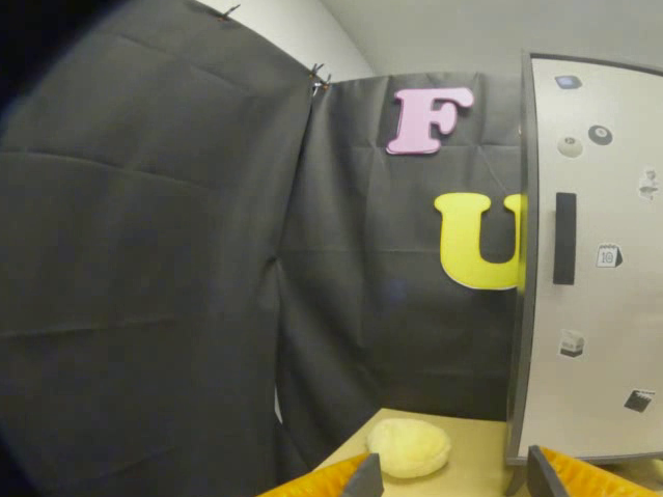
How much is the distance from the dark vertical handle @ (x=564, y=238) to the surface at (x=513, y=446)? Give it in centimeters.
42.8
Could you estimate how far the surface at (x=616, y=358) is from the camera? Give it in centimeters.
34.5
Give the depth of the tall grey cabinet @ (x=627, y=268) relative to the camera. Give it in centimeters.
35.1
At what distance from the camera does the surface at (x=417, y=181) appear? Give it in centimeters.
111.1
Range to the surface at (x=213, y=392)? Give it in centimeters.
86.2
What's the range from the camera to the dark vertical handle @ (x=564, y=238)? Give it in centimeters.
38.6
What is the distance between the camera and the surface at (x=513, y=446)? Give it in centimeters.
41.7
